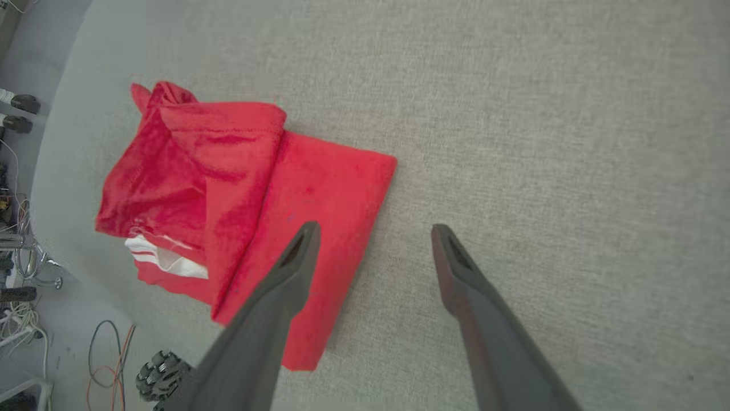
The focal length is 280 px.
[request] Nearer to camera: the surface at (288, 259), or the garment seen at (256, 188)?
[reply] the surface at (288, 259)
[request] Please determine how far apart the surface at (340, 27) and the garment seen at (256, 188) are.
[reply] 13.6 centimeters
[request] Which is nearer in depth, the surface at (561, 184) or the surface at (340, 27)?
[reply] the surface at (561, 184)
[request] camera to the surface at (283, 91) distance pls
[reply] 21.9 centimeters
